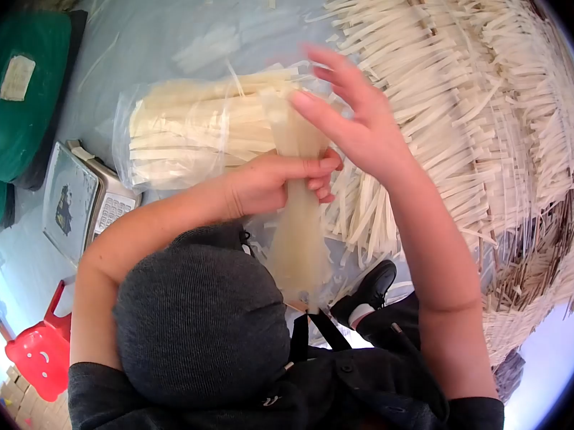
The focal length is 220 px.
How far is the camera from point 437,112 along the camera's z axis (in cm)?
45.5

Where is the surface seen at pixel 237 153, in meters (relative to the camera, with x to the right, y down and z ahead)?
(-0.082, -0.103, 0.354)

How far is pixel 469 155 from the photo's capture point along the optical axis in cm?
46.3

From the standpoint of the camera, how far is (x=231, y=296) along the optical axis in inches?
5.67

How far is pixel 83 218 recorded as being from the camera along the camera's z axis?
39.6 centimetres

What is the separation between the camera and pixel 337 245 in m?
0.59

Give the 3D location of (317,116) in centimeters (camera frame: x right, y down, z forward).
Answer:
(2.5, -7.6, 15.8)

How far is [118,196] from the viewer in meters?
0.44

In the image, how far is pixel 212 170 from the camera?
365 millimetres

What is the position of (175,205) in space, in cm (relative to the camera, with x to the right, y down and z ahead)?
(-12.2, -1.0, 22.0)

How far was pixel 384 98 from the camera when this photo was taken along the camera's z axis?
0.514 feet

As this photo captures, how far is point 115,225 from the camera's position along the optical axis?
0.635 feet

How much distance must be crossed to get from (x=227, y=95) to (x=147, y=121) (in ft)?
0.53

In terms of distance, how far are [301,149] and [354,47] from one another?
488 mm
